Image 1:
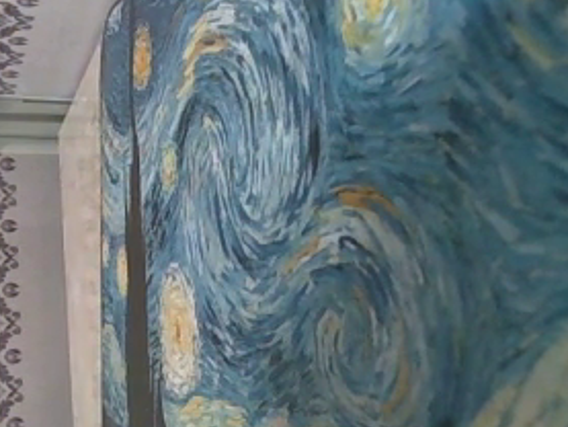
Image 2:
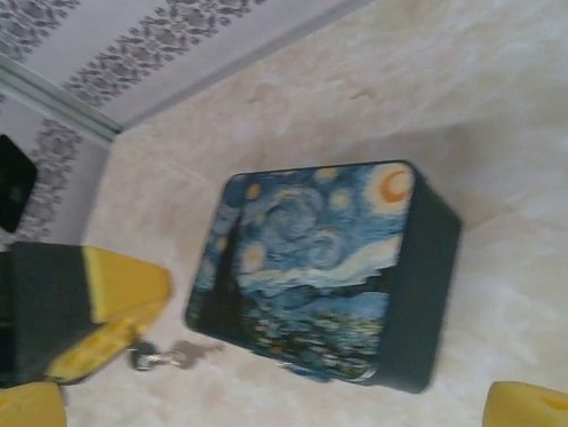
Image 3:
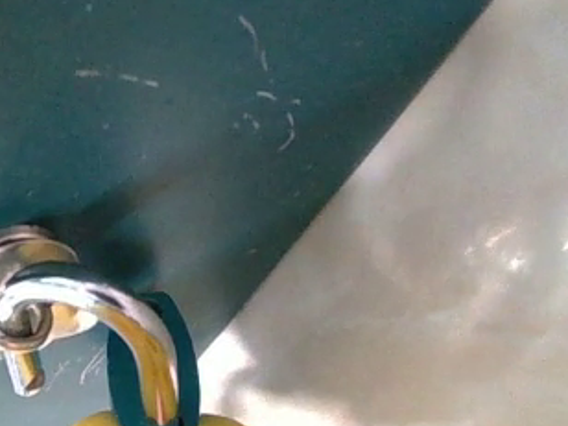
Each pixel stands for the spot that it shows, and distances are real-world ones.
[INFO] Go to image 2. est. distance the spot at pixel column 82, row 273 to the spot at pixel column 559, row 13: 34.9 cm
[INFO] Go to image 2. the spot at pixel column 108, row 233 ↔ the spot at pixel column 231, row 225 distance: 37.9 cm
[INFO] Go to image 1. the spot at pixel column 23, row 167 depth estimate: 72.9 cm
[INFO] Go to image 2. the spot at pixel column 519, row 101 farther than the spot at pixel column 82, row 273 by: 13.0 cm
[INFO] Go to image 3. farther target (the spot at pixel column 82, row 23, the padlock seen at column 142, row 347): the padlock seen at column 142, row 347
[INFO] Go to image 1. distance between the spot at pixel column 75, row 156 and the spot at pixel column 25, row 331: 18.1 cm
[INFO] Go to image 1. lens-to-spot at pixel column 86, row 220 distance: 57.4 cm
